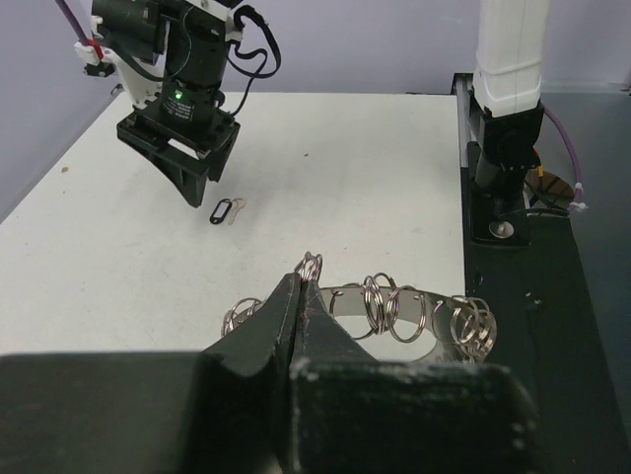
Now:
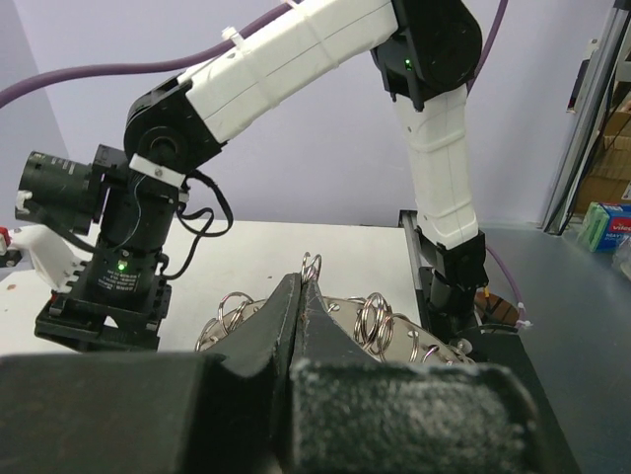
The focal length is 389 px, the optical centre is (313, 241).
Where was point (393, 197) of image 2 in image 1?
[450, 57]
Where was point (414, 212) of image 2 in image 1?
[470, 76]
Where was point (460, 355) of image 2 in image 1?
[499, 239]
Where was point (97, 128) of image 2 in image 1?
out of view
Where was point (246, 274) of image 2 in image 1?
[282, 151]
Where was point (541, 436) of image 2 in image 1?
on the gripper
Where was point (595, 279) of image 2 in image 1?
out of view
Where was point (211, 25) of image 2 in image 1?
out of view
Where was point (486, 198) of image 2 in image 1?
[562, 55]
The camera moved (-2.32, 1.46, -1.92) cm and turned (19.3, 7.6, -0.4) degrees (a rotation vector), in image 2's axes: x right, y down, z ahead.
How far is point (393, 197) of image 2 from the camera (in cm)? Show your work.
Same point in image 1: (450, 57)
Lens distortion: small
Corrected for the turn = (450, 57) rotated by (-19.3, -7.6, 0.4) degrees = (385, 204)
Parallax in x = 385 - 393 = -8 px, too small to triangulate
Depth by eye ≈ 82.1 cm
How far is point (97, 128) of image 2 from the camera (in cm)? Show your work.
Same point in image 1: out of view, so can't triangulate
Depth by eye ≈ 81.0 cm
